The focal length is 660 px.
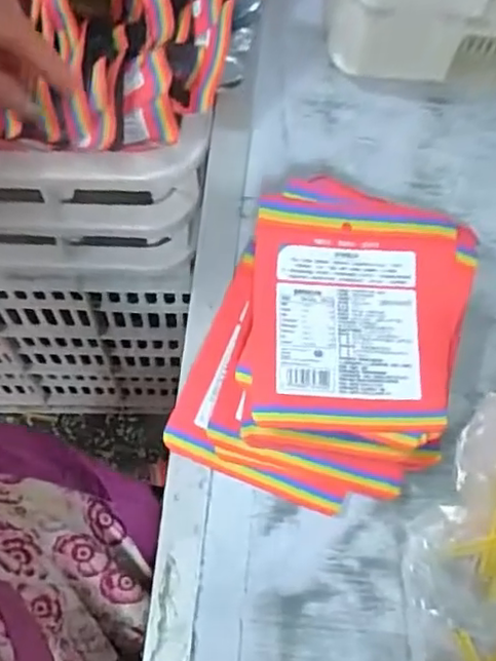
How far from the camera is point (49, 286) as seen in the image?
0.648 m

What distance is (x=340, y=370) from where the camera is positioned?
377 mm

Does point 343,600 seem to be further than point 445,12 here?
No

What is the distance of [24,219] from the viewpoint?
1.671 feet

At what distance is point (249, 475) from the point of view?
14.43 inches

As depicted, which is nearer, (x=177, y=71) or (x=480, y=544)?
(x=480, y=544)

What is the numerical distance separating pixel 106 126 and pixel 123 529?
0.875ft

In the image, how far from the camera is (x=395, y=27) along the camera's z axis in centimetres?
43.8

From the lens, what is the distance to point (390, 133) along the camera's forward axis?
0.464 meters

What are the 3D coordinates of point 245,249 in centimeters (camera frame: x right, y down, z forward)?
(-0.2, -4.8, 42.0)

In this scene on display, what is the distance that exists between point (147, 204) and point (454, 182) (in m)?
0.222

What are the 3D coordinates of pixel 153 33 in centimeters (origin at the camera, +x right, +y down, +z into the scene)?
(-6.3, -19.3, 47.2)

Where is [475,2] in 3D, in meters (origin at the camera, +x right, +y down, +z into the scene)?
(0.133, -0.187, 0.423)

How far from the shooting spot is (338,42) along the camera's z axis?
46.5 centimetres

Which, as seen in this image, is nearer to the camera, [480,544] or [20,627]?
[20,627]

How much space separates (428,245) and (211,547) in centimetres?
22.2

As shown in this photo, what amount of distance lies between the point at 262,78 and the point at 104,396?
0.619 metres

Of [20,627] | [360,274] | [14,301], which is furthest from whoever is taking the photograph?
[14,301]

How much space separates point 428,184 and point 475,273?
0.076 meters

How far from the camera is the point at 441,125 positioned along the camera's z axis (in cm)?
47.6

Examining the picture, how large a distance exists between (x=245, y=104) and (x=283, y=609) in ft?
1.043

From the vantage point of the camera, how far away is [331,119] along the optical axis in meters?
0.467

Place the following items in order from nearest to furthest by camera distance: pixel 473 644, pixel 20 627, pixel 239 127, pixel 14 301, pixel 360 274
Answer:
pixel 20 627 < pixel 473 644 < pixel 360 274 < pixel 239 127 < pixel 14 301
